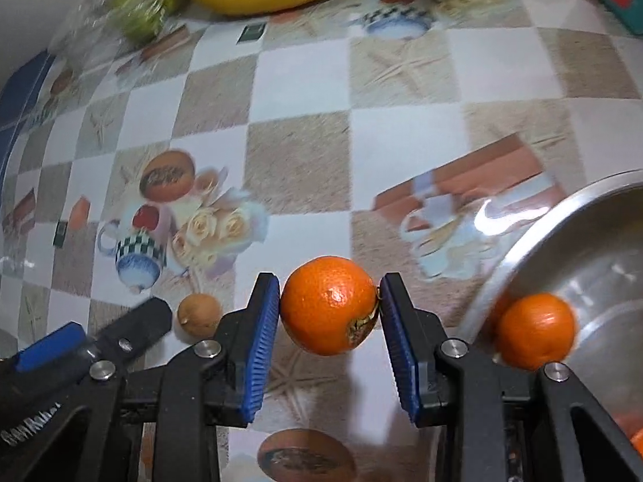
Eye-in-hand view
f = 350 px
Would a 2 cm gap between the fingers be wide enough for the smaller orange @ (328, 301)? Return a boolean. false
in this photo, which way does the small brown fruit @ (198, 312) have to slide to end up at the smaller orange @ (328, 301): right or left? right
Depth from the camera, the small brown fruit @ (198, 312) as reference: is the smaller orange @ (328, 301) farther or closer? closer
